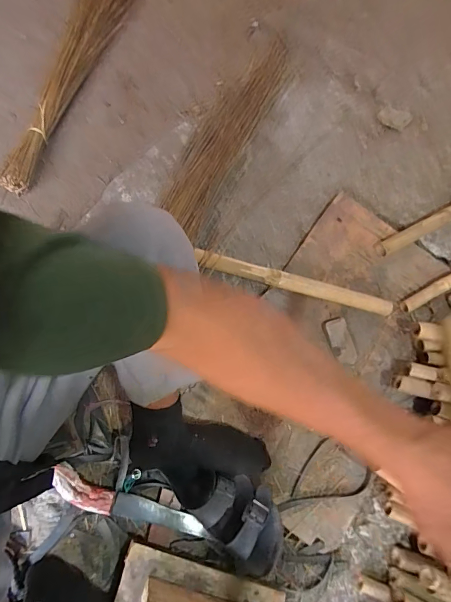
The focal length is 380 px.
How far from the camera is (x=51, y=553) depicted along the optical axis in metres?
0.60

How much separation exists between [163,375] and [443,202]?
2.659 feet

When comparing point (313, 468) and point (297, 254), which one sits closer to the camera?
point (313, 468)

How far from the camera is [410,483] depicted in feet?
1.11

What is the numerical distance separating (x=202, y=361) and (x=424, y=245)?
782mm

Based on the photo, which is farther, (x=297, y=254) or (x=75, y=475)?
(x=297, y=254)

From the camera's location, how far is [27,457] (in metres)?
0.47

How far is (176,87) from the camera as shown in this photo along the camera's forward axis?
96.5 cm

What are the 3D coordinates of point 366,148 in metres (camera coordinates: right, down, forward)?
(0.333, -0.372, 0.981)

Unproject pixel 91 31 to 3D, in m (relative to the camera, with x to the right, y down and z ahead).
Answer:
(-0.347, -0.681, 0.937)

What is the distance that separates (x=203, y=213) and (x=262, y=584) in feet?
2.27

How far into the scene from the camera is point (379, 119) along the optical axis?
101.7cm

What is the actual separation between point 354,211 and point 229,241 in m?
0.30

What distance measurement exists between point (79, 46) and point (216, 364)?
998mm

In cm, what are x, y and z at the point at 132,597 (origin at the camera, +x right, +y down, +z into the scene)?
(-15.4, 47.5, 59.2)

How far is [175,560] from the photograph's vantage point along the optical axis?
0.62 meters

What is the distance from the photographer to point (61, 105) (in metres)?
0.92

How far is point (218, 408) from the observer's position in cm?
73.2

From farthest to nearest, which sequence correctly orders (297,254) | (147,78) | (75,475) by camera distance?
(147,78)
(297,254)
(75,475)

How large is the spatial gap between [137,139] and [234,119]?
0.781ft

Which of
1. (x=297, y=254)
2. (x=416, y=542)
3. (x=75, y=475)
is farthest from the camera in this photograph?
(x=297, y=254)

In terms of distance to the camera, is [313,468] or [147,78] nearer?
[313,468]

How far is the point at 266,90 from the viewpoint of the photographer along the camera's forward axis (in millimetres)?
978
